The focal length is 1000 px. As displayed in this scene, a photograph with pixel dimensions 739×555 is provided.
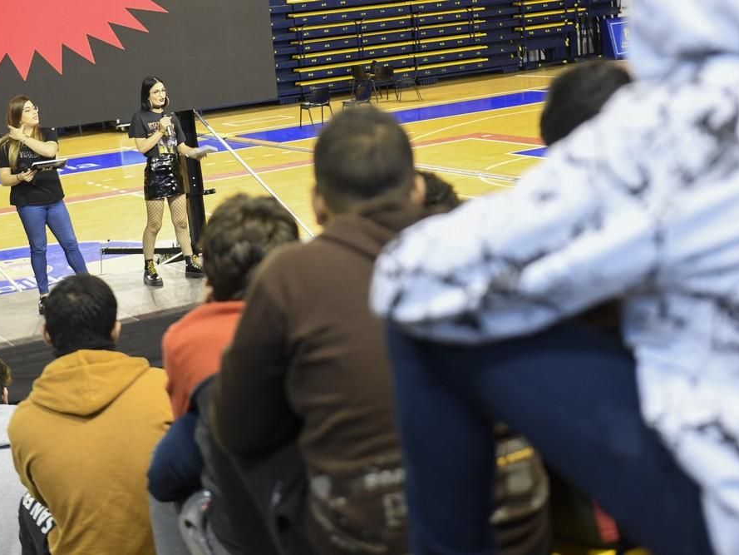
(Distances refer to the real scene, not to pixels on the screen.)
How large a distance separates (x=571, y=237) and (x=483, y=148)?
12.1 m

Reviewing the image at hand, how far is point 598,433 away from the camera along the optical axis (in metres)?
0.89

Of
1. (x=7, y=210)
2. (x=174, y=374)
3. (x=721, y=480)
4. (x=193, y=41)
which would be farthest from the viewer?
(x=7, y=210)

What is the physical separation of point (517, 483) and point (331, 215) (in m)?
0.46

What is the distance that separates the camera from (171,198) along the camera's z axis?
7.18 metres

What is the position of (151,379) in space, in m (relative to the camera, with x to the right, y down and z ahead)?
(-0.52, 0.25, 2.41)

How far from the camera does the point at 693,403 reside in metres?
0.85

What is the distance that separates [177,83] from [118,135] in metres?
11.7

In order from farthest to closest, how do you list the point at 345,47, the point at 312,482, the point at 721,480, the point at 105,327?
the point at 345,47 > the point at 105,327 > the point at 312,482 > the point at 721,480

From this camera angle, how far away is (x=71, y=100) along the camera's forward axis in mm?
6513

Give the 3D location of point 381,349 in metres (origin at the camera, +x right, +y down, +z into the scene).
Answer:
(0.02, 0.10, 1.35)

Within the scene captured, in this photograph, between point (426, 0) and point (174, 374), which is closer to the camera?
point (174, 374)

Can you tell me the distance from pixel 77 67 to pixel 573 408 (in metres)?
6.12

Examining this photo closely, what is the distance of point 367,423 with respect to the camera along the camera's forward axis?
1.35 meters

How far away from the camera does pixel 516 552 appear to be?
1.40 metres

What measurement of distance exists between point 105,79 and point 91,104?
0.19 meters

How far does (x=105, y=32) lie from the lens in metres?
6.46

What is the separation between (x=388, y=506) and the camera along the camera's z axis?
135cm

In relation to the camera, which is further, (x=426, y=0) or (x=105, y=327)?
(x=426, y=0)

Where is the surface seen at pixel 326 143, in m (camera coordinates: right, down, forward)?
(-0.06, -0.19, 1.40)

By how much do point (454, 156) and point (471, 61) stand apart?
377 inches

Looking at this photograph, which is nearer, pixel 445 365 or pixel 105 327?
pixel 445 365

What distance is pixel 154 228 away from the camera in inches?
280
